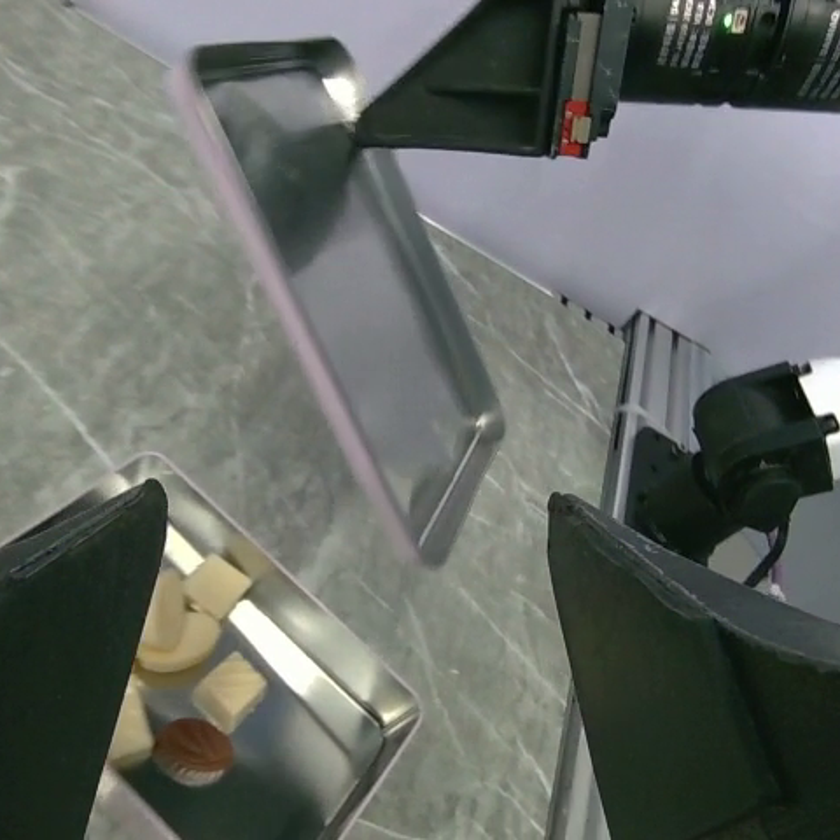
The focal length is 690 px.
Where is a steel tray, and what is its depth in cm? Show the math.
Location: (322, 210)
Edges: (243, 44), (469, 504)
Size in pixels = sqrt((469 - 243)^2 + (504 - 44)^2) = 513 px
Actual size: about 19.4 cm
Depth = focal length * actual size / size in pixels = 690 * 19.4 / 513 = 26.1 cm
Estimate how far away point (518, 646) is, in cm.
42.2
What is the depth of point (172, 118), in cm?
62.4
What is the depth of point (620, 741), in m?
0.103
